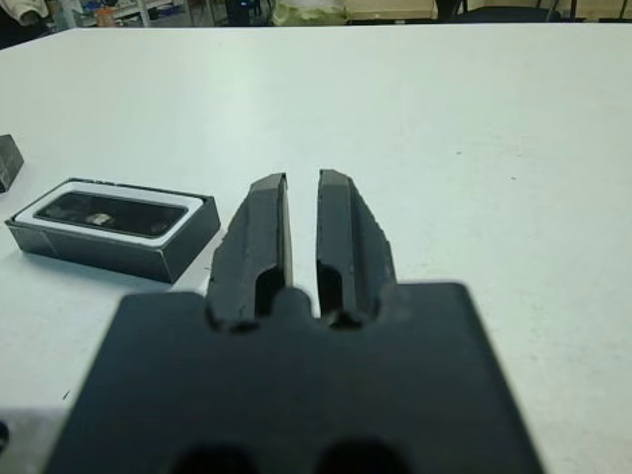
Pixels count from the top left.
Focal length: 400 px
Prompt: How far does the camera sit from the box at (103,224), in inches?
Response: Somewhere near 8.3 in.

